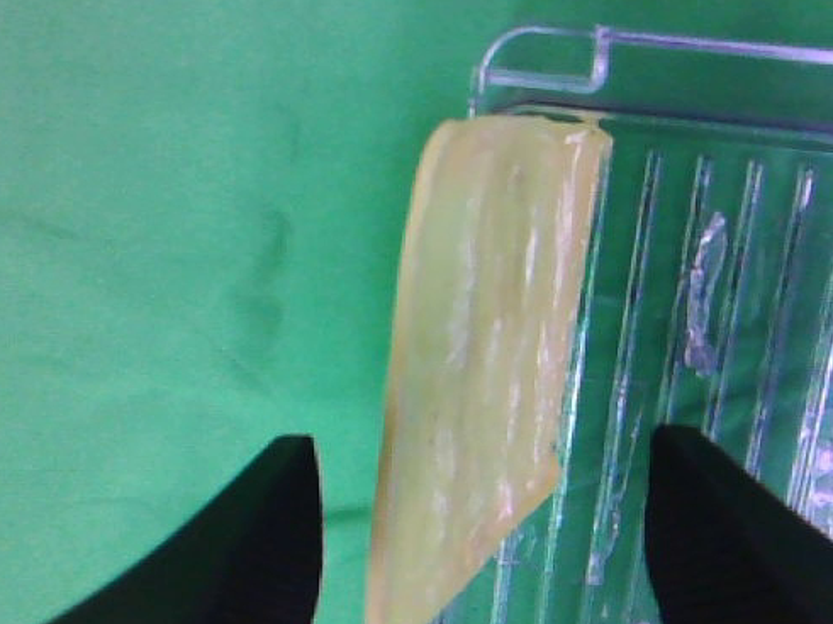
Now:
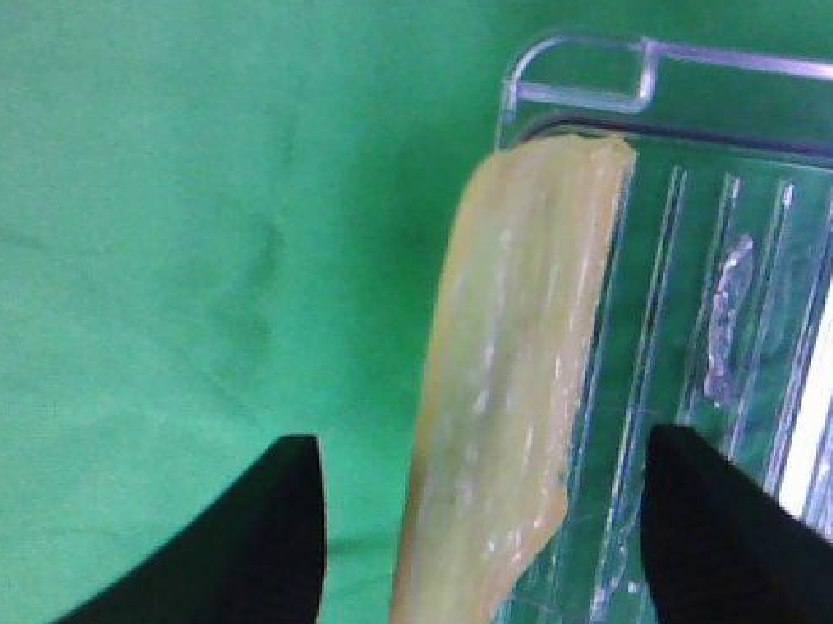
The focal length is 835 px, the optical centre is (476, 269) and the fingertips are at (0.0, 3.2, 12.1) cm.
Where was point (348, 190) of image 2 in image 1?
[352, 181]
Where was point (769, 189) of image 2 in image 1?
[739, 169]
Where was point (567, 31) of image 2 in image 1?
[534, 22]
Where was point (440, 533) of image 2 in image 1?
[419, 471]
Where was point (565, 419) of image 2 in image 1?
[554, 390]
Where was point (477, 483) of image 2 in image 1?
[459, 434]
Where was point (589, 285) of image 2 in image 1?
[573, 262]
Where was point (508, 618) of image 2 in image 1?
[508, 580]
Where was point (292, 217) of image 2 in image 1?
[301, 207]
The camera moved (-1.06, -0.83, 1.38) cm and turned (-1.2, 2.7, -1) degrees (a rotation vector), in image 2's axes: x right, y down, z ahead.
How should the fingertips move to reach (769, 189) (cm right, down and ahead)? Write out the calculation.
Match in image 1: (739, 169)
Lens distortion: small
Without the rotation = (739, 169) rotated by (1.2, -2.7, 1) degrees = (699, 157)
Disparity in x = 699 - 769 = -70 px
Pixels from centre = 699 - 476 = 223 px
Depth = (focal length · move right - pixels from centre · move ahead) / disparity = (835 · (-1.06) - 223 · 1.38) / (-70) = (-885.1 - 307.74) / (-70) = -1192.84 / (-70) = 17.0 cm
Right of the camera = (x - centre x) · depth / focal length = (769 - 476) · 17.0 / 835 = 6.0 cm
Down from the camera = (y - centre y) · depth / focal length = (189 - 269) · 17.0 / 835 = -1.6 cm
Offset = (right, down, depth) - fingertips = (6.0, -1.6, 17.0) - (0.0, 3.2, 12.1) = (6.0, -4.8, 4.9) cm
Is that point where the fingertips would close? no
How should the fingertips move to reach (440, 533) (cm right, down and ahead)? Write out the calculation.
Match in image 1: (419, 471)
Lens distortion: small
Without the rotation = (419, 471) rotated by (1.2, -2.7, 1) degrees = (376, 452)
Disparity in y = 452 - 533 = -81 px
Pixels from centre = 452 - 269 = 183 px
Depth = (focal length · move down - pixels from centre · move ahead) / disparity = (835 · (-0.83) - 183 · 1.38) / (-81) = (-693.05 - 252.54) / (-81) = -945.59 / (-81) = 11.7 cm
Right of the camera = (x - centre x) · depth / focal length = (440 - 476) · 11.7 / 835 = -0.5 cm
Down from the camera = (y - centre y) · depth / focal length = (533 - 269) · 11.7 / 835 = 3.7 cm
Offset = (right, down, depth) - fingertips = (-0.5, 3.7, 11.7) - (0.0, 3.2, 12.1) = (-0.5, 0.5, -0.4) cm
Is that point where the fingertips would close? yes
